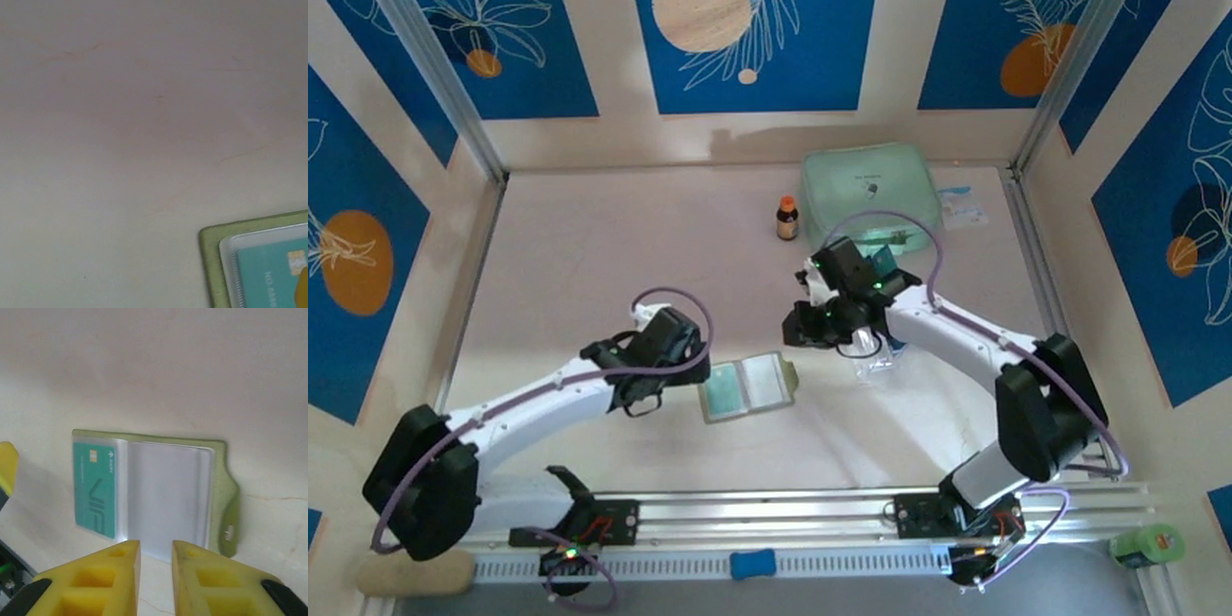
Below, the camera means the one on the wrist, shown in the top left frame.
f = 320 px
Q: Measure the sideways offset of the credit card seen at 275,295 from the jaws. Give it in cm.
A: For the credit card seen at 275,295: 6.8 centimetres right.
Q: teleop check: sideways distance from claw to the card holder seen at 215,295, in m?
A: Just about 0.041 metres right.
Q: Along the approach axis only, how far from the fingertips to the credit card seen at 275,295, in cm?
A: That'd be 4.1 centimetres.
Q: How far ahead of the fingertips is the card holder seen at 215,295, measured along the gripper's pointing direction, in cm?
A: Around 4.5 centimetres to go.
